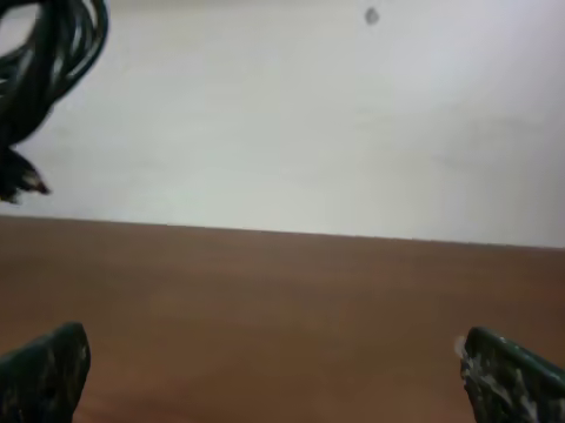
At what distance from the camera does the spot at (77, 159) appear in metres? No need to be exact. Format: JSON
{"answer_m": 0.70}

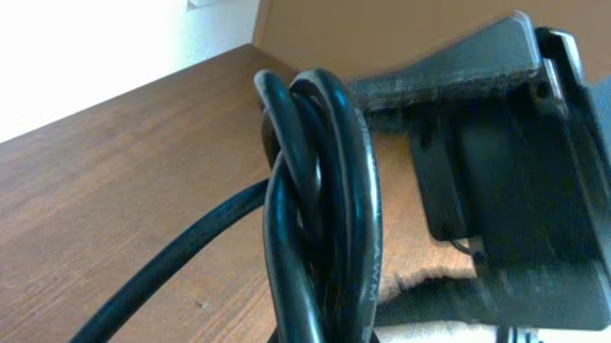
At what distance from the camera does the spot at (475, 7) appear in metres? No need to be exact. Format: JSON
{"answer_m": 0.74}

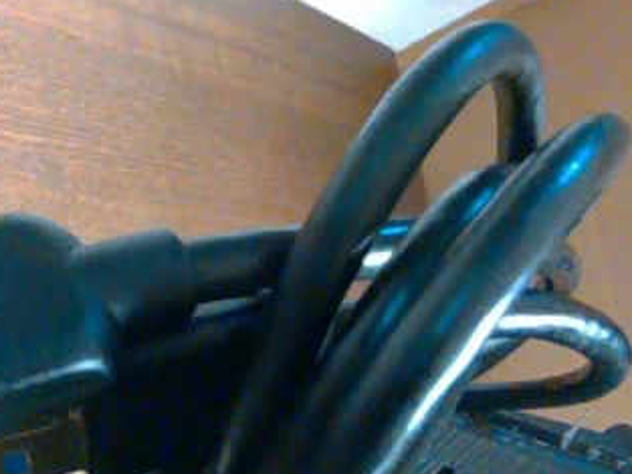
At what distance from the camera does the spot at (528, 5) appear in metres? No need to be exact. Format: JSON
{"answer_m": 0.87}

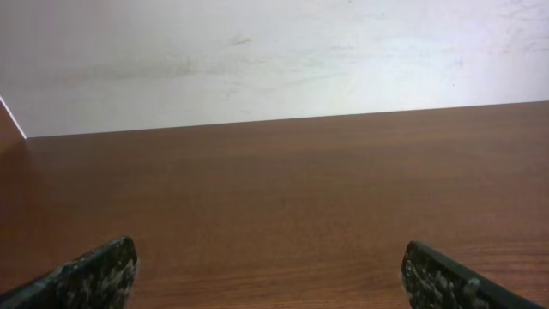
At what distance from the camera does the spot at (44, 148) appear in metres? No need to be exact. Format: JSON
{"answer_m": 0.59}

